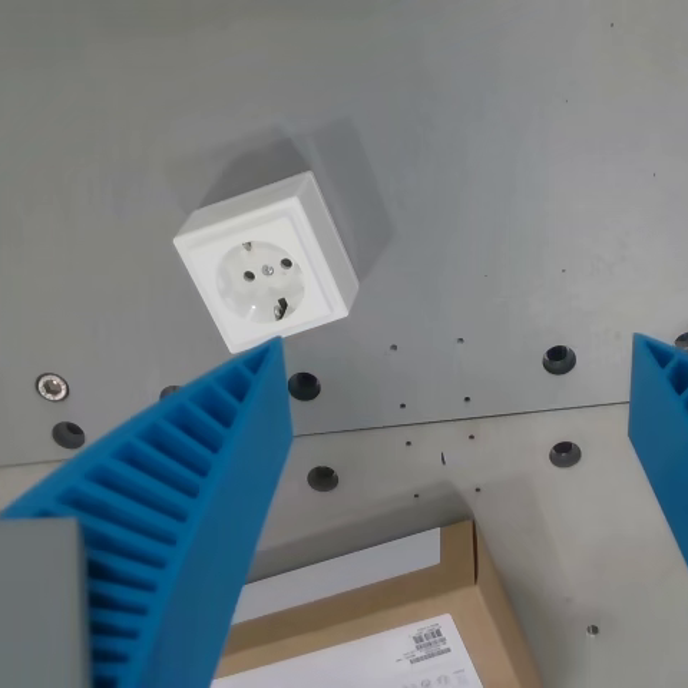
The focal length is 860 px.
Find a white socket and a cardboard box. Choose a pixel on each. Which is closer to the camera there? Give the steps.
White socket: pixel (261, 251), depth ≈ 40.1 cm
Cardboard box: pixel (412, 612), depth ≈ 46.2 cm
Comparison: 40.1 < 46.2
Closer to the camera: white socket
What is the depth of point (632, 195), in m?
0.429
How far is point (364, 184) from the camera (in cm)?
42.5
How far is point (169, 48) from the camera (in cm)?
39.7
